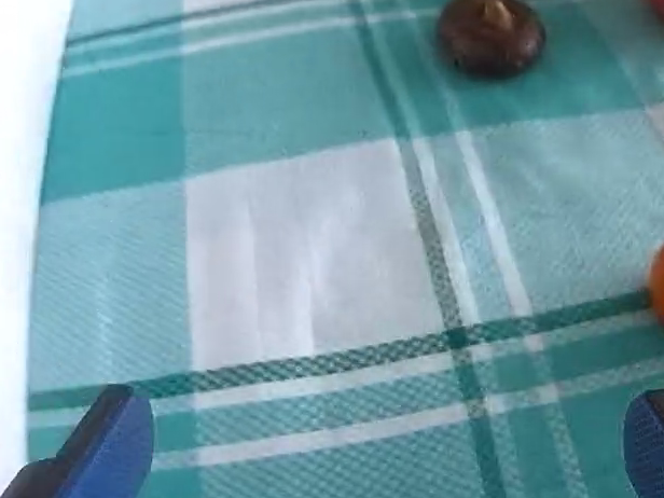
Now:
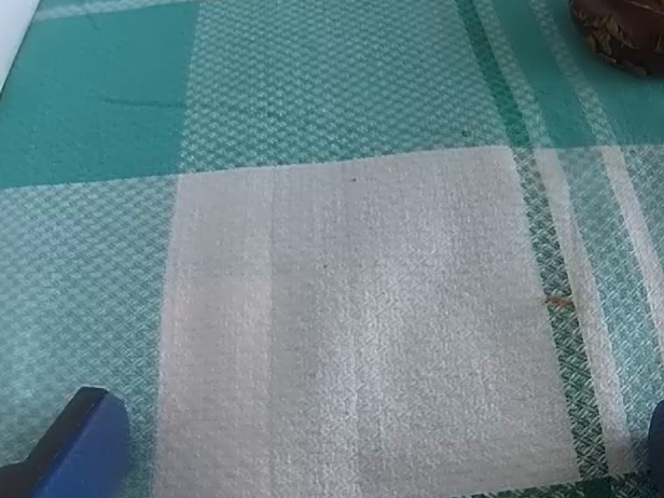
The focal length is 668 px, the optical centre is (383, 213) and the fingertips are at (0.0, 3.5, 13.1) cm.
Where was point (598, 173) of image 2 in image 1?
[454, 149]
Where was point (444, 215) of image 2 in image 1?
[354, 184]
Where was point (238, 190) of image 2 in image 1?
[225, 181]
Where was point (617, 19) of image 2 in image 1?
[466, 44]
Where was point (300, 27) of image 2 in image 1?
[252, 70]
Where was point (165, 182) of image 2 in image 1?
[177, 182]
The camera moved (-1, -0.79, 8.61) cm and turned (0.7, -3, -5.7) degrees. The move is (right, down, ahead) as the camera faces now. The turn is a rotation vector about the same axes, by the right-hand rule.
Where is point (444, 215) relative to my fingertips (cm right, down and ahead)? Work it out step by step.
In image 1: (354, 184)
Lens distortion: small
Corrected for the turn = (354, 184) rotated by (-0.7, 3, 5.7) degrees = (392, 191)
Disparity in x = 392 - 444 = -52 px
Pixels from centre = 392 - 383 = 9 px
Depth = (focal length × move right - pixels from centre × move ahead) / disparity = (668 × (-1) - 9 × 8.61) / (-52) = (-668 - 77.49) / (-52) = -745.49 / (-52) = 14.3 cm
Right of the camera = (x - centre x) × depth / focal length = (444 - 383) × 14.3 / 668 = 1.3 cm
Down from the camera = (y - centre y) × depth / focal length = (215 - 213) × 14.3 / 668 = 0.0 cm
From the fingertips = (right, down, depth) - fingertips = (1.3, 0.0, 14.3) - (0.0, 3.5, 13.1) = (1.3, -3.5, 1.2) cm
If I closed now, would that point be between the fingertips? no
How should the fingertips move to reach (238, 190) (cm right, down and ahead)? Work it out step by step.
In image 1: (225, 181)
Lens distortion: too large to triangulate
Depth by eye ≈ 14.4 cm
Right of the camera = (x - centre x) × depth / focal length = (238 - 383) × 14.4 / 668 = -3.1 cm
Down from the camera = (y - centre y) × depth / focal length = (190 - 213) × 14.4 / 668 = -0.5 cm
From the fingertips = (right, down, depth) - fingertips = (-3.1, -0.5, 14.4) - (0.0, 3.5, 13.1) = (-3.1, -4.0, 1.3) cm
If I closed now, would that point be between the fingertips? no
